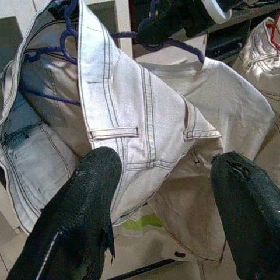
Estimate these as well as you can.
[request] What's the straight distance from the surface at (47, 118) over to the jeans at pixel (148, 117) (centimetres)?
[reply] 25.0cm
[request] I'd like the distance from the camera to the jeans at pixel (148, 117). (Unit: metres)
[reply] 0.269m
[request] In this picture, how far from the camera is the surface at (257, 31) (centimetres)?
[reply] 42.5cm
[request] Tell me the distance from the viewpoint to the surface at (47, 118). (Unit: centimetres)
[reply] 44.1cm
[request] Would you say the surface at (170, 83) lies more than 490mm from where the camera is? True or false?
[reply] False
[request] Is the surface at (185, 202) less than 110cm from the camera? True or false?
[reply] True
